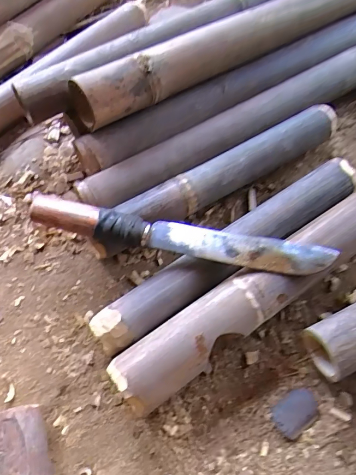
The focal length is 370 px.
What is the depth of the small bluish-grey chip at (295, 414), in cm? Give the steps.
Opposite edges: (277, 429), (313, 394)
True size ≈ 5.4 cm
Size in pixels = sqrt((313 - 277)^2 + (429 - 394)^2) = 50 px
Depth = focal length * true size / size in pixels = 370 * 5.4 / 50 = 40.0 cm
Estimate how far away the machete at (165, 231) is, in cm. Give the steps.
Opposite edges: (29, 210), (329, 266)
True size ≈ 35.3 cm
Size in pixels = sqrt((329 - 29)^2 + (266 - 210)^2) = 305 px
Depth = focal length * true size / size in pixels = 370 * 35.3 / 305 = 42.8 cm
